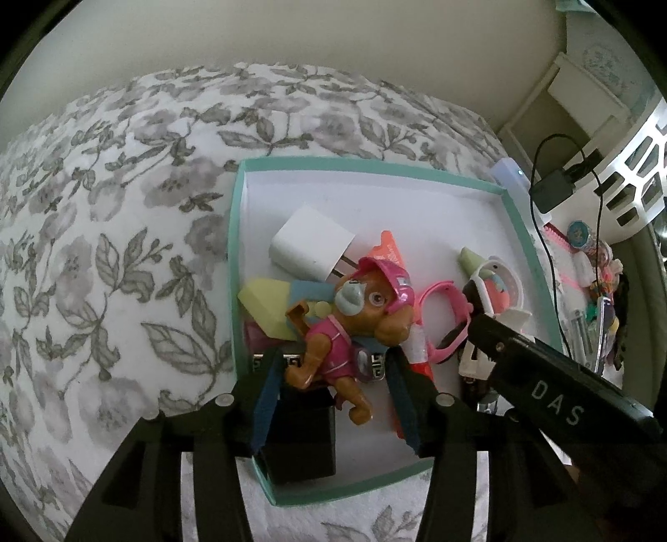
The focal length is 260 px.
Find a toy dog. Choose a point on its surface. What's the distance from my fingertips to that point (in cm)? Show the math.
Where the fingertips would meet: pixel (331, 353), depth ≈ 13.1 cm
Toy dog: pixel (374, 299), depth ≈ 11.5 cm
Ahead = object depth - fingertip depth = 11.5 - 13.1 = -1.6 cm
Right of the fingertips ≈ 1.9 cm
Down from the fingertips ≈ -2.9 cm
Total distance = √(ahead² + right² + down²) = √((-1.6)² + 1.9² + (-2.9)²) = 3.8 cm
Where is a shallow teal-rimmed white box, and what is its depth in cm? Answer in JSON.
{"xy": [283, 495], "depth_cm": 11.3}
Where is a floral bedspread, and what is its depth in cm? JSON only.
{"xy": [135, 159], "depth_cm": 18.3}
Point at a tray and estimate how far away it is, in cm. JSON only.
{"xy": [434, 213], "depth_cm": 22.8}
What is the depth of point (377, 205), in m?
0.21
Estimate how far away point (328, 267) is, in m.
0.15
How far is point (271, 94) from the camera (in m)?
0.25
